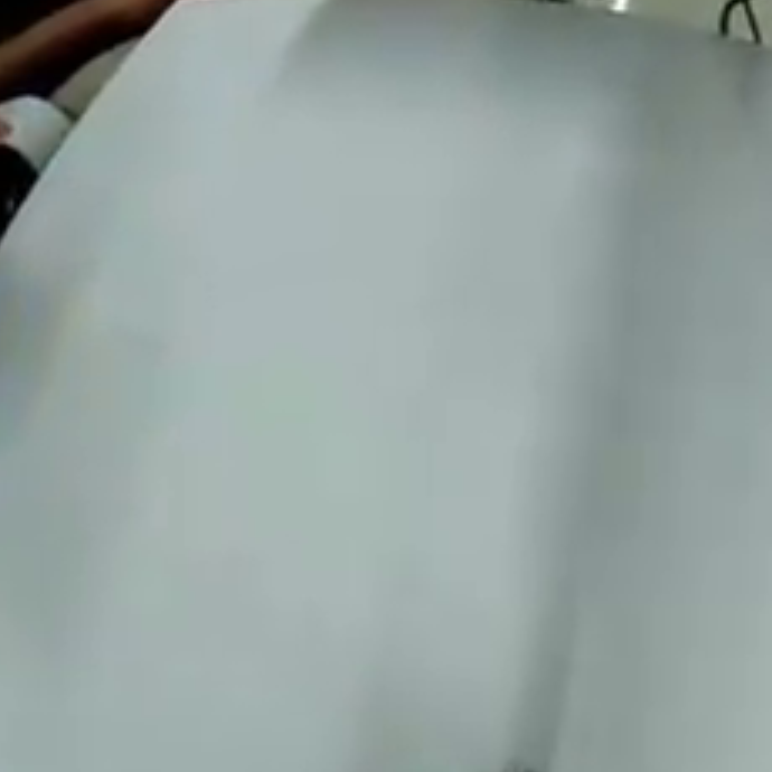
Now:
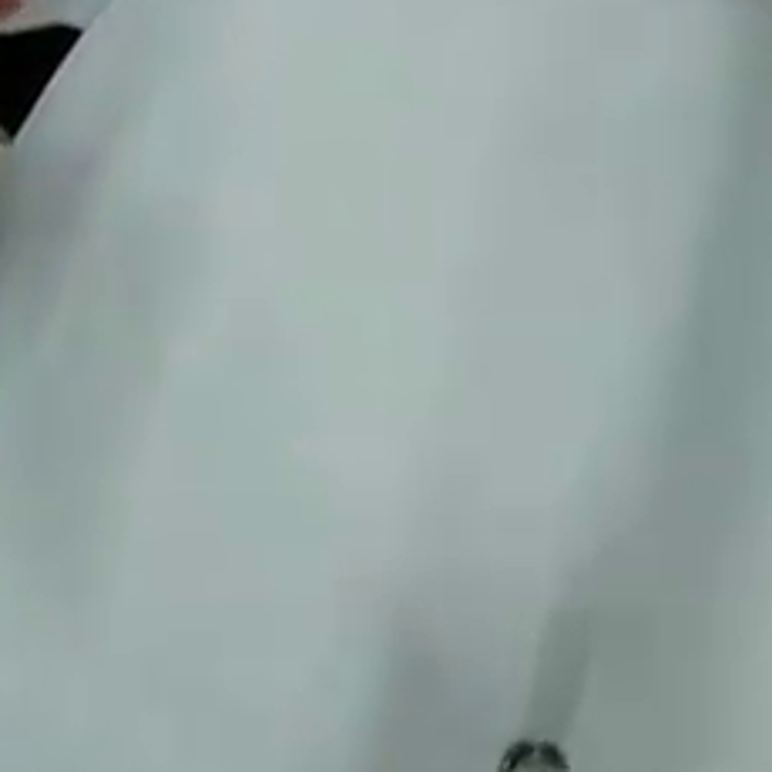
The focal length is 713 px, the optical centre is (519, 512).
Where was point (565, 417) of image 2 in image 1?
[493, 490]
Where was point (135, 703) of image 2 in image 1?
[122, 754]
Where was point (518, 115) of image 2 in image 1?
[444, 238]
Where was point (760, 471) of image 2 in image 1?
[662, 524]
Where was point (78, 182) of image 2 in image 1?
[58, 291]
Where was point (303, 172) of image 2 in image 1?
[262, 289]
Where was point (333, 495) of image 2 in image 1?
[298, 562]
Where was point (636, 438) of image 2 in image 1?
[554, 503]
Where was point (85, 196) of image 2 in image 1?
[65, 304]
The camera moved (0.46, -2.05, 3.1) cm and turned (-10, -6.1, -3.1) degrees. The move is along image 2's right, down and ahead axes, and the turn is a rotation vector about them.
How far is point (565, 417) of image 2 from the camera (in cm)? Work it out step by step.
Same point in image 1: (493, 490)
Lens distortion: small
Corrected for the turn = (493, 490) rotated by (10, 6.1, 3.1) degrees = (574, 364)
Parallax in y = 364 − 417 = -53 px
Pixels from centre = 364 − 512 = -148 px
Depth = (focal length × move down − pixels from centre × move ahead) / parallax = (713 × (-2.05) − (-148) × 3.1) / (-53) = (-1461.65 − (-458.8)) / (-53) = -1002.85 / (-53) = 18.9 cm
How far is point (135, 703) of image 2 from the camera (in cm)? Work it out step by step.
Same point in image 1: (122, 754)
Lens distortion: too large to triangulate
Estimated depth ≈ 17.6 cm
